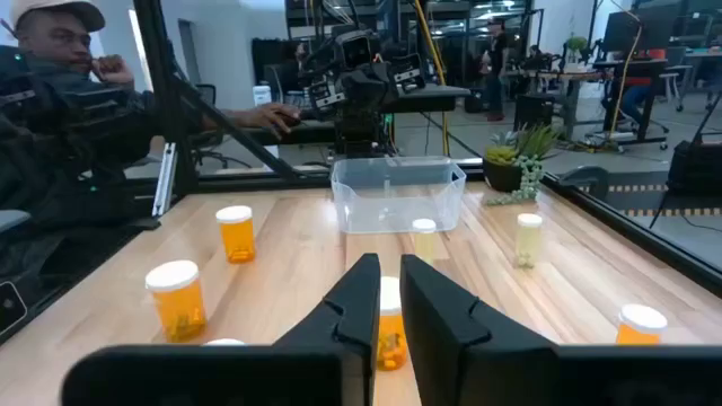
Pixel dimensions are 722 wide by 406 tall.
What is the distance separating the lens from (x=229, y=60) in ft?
13.355

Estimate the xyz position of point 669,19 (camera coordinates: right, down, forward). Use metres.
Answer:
(2.916, -1.751, 3.421)

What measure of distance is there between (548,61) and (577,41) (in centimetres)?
31.4

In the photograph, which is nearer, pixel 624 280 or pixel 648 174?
pixel 624 280

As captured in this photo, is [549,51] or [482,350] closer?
[482,350]

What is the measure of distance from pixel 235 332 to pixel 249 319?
2.1cm

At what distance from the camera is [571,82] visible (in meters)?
3.858

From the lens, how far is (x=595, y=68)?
3685 mm

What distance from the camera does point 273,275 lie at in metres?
0.450

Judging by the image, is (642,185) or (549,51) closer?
(642,185)

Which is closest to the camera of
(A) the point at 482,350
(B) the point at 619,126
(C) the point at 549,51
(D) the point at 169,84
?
(A) the point at 482,350

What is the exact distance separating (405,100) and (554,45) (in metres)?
3.795

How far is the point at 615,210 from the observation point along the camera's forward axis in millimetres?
548

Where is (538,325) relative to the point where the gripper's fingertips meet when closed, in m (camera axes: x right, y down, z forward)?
(0.160, 0.094, 0.236)

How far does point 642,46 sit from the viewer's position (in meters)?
3.507

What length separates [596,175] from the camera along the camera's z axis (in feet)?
2.159

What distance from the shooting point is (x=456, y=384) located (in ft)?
0.212

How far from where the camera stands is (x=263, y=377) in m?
0.037

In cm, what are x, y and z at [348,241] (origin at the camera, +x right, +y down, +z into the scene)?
(-1.5, 5.0, 52.7)

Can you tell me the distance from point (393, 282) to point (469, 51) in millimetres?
4524

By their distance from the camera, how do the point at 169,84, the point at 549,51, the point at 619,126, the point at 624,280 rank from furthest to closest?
the point at 549,51 → the point at 619,126 → the point at 169,84 → the point at 624,280

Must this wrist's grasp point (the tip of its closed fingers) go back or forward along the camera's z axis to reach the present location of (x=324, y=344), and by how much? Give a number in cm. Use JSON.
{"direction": "back", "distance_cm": 5.0}

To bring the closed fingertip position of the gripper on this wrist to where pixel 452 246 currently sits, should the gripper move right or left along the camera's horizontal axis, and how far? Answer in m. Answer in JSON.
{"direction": "right", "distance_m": 0.118}

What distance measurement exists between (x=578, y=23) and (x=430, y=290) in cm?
492.6

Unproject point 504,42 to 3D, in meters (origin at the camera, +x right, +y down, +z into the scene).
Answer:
(1.669, -1.872, 4.163)

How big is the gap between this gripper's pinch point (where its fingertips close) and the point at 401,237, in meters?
0.427

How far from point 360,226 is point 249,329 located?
233 mm
